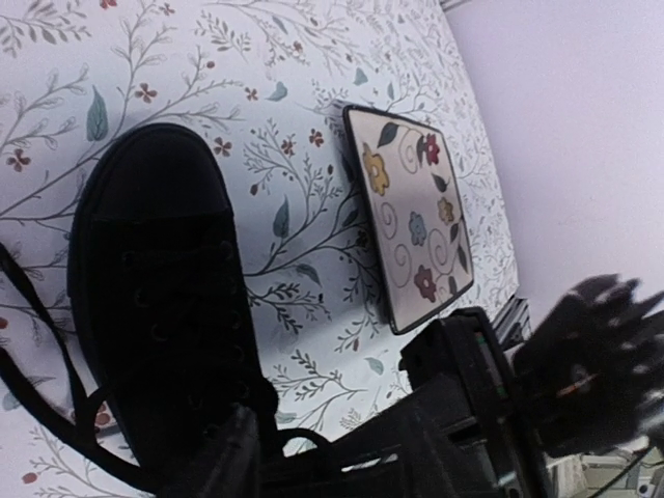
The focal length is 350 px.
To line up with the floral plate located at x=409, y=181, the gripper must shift right.
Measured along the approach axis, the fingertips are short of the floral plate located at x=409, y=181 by 30.0 centimetres.
